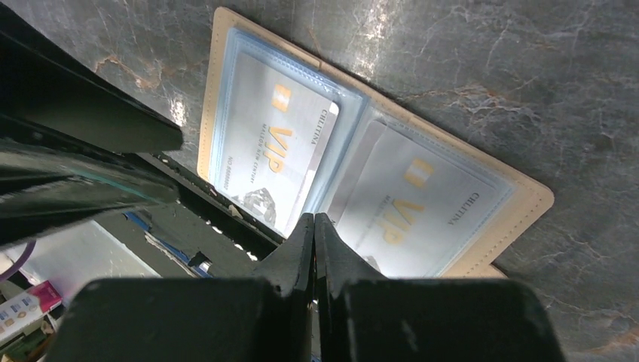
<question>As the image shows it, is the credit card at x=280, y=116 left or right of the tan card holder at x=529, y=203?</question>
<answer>left</answer>
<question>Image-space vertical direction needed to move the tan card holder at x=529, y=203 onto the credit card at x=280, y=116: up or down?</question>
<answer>up</answer>
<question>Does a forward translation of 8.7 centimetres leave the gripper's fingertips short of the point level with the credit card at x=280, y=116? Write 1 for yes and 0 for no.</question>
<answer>0</answer>
